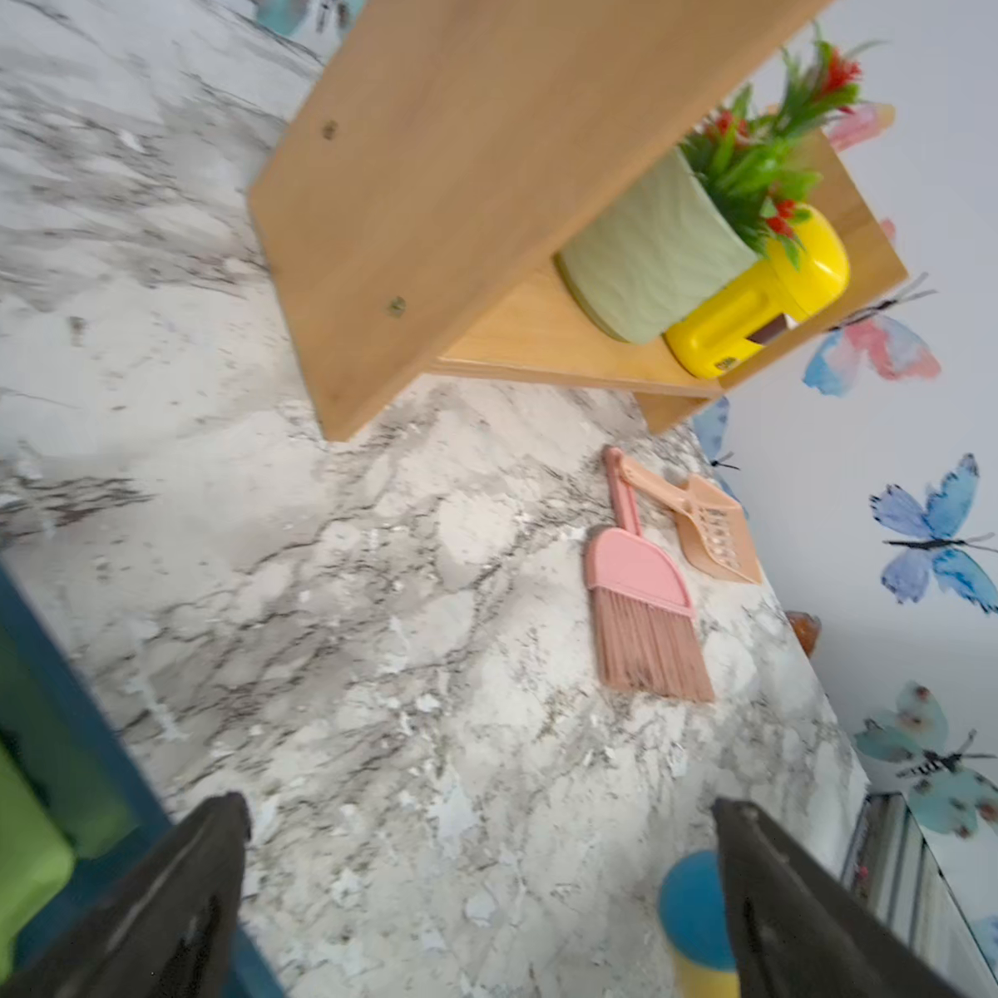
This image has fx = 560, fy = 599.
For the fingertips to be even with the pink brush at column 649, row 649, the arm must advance 23.9 centimeters.
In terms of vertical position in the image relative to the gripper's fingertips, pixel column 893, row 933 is further down.
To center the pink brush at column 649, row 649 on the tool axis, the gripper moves 11.8 centimeters to the right and 16.6 centimeters down.
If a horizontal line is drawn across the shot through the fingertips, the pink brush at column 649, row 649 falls above it.
